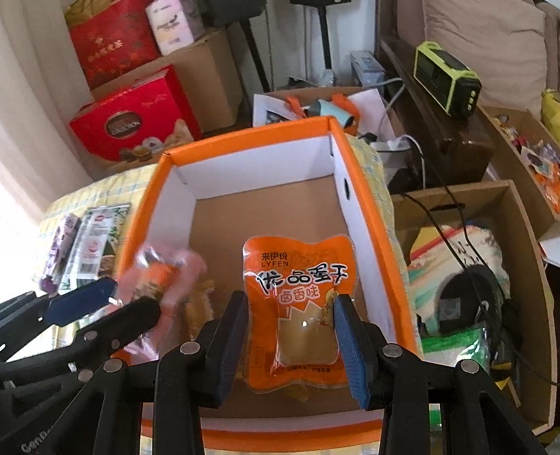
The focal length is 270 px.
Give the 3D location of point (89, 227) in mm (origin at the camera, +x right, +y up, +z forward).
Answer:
(-250, 0, 285)

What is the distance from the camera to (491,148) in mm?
304

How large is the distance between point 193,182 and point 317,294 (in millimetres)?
207

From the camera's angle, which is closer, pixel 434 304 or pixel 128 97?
pixel 434 304

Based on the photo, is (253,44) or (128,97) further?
(253,44)

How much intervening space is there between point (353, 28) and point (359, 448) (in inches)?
44.03

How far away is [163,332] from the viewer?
0.139m

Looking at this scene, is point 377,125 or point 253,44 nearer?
point 377,125

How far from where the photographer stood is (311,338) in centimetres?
11.6

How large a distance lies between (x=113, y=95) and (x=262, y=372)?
68.8 cm

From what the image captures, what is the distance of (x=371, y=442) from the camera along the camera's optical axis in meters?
0.089

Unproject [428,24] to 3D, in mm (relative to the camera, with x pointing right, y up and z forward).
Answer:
(408, 575, 492)

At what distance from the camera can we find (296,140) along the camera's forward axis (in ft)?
0.804

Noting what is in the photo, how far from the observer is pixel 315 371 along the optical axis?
11.1 centimetres

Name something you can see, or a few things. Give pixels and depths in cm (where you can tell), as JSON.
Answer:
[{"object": "crinkled orange foil snack pouch", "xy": [299, 288], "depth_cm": 12.4}, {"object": "sofa", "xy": [483, 24]}]

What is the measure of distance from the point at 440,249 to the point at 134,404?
1.454 ft

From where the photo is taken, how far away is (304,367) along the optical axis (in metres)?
0.111

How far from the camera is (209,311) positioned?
0.203 metres
